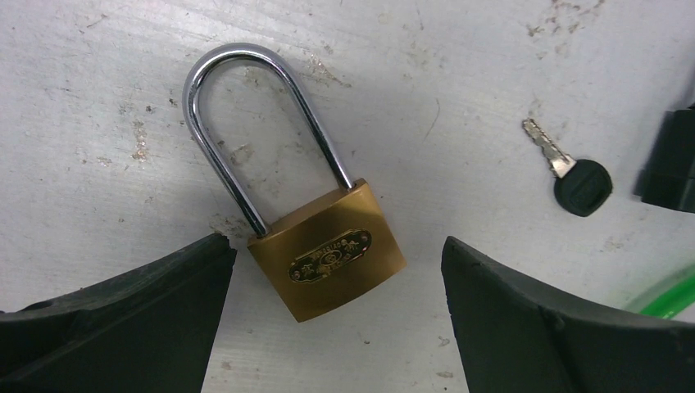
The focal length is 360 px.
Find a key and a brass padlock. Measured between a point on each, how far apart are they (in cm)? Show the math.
Key: at (583, 182), depth: about 17.5 cm
Brass padlock: at (326, 254), depth: about 15.0 cm
Gap across the image: about 13.0 cm
Depth gap = 17.5 - 15.0 = 2.5 cm
Total distance = sqrt(gap across the image^2 + depth gap^2) = sqrt(13.0^2 + 2.5^2) = 13.2 cm
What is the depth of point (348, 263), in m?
0.15
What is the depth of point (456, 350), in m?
0.20
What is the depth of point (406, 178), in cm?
16.2
